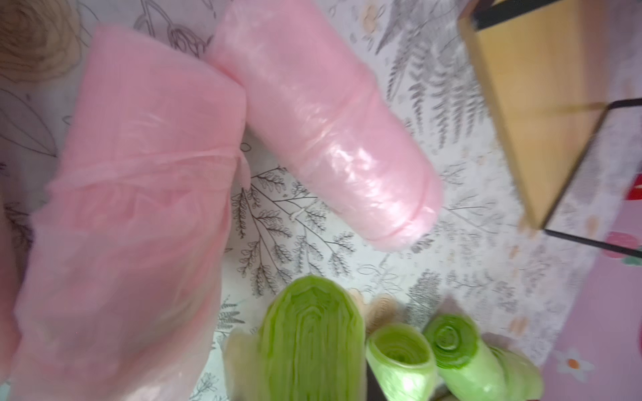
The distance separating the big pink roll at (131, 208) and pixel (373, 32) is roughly 15.1 cm.
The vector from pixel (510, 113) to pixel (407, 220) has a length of 17.4 cm.
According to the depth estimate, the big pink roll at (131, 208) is 6.6 cm from the camera.
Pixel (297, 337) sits 7.7 cm from the camera.
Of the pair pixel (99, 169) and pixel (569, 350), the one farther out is pixel (569, 350).
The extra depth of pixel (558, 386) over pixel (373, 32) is 35.9 cm.
